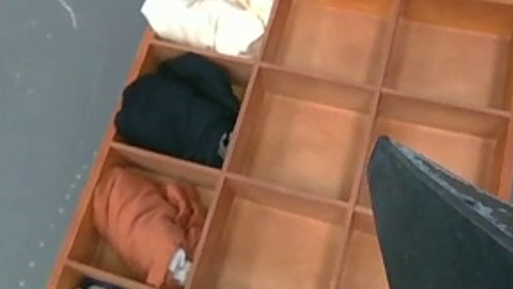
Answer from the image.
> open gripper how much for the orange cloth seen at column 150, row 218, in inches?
2.9
